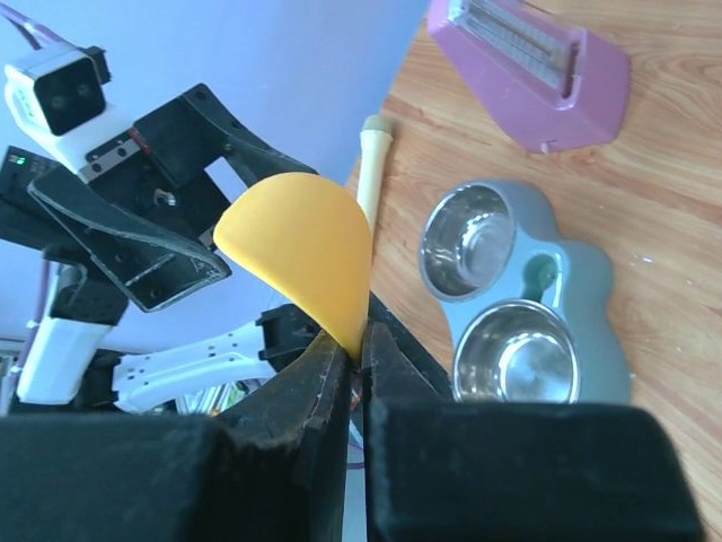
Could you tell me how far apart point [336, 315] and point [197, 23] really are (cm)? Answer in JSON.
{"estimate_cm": 70.6}
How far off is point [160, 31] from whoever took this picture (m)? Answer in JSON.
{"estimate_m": 0.672}
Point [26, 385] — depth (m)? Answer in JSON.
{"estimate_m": 0.526}
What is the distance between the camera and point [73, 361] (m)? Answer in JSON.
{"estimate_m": 0.512}
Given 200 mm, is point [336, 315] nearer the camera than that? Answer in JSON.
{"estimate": true}
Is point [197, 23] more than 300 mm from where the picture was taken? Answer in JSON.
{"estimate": true}
